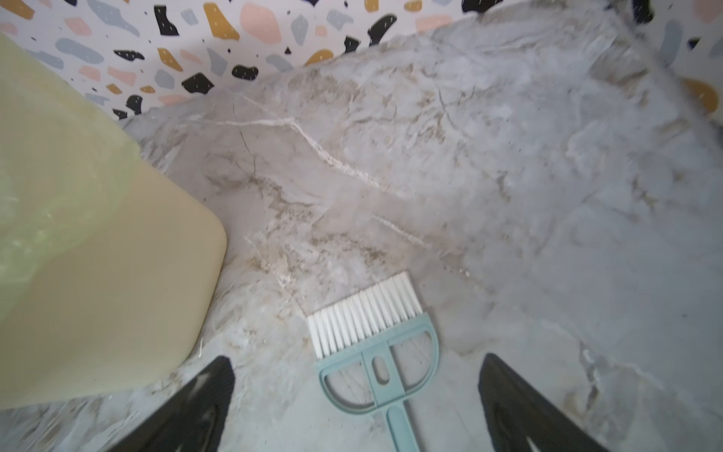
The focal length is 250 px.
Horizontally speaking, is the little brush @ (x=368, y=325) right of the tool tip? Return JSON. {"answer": true}
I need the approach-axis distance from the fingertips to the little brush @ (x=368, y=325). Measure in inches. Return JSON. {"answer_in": 4.1}
